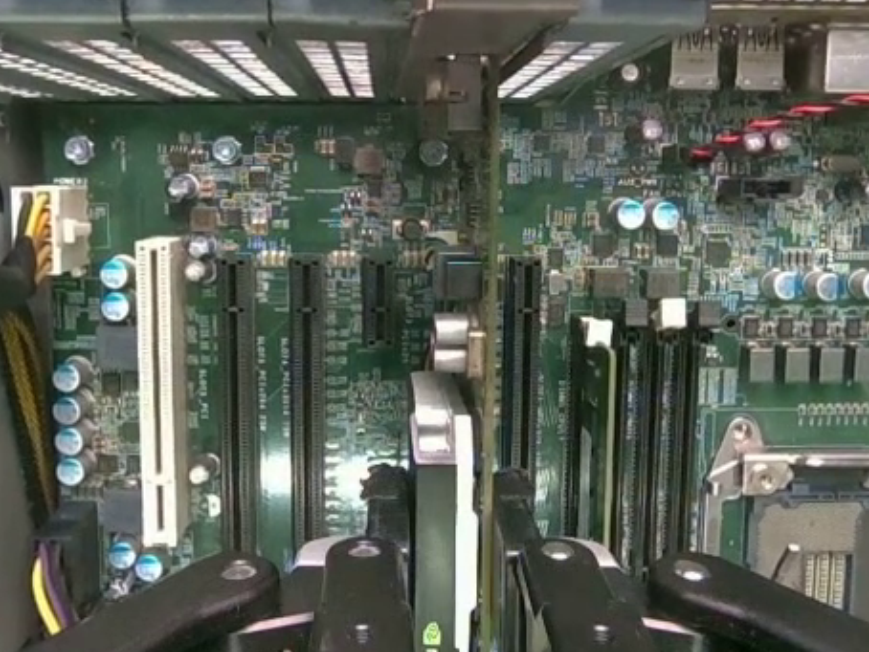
How long is the white connector seen at (x=159, y=389) in reality?
3.4 inches.

Please tell me the depth of the silver processor socket seen at (x=835, y=511) as seen from the camera.
It's about 8.8 inches away.

I need the width of the white connector seen at (x=159, y=389).
Something like 0.5 inches.

Estimate depth: the green motherboard seen at (x=366, y=215).
Around 8.5 inches.

How far off is the silver processor socket seen at (x=835, y=511) from the white connector seen at (x=159, y=389)?
My estimate is 7.9 inches.

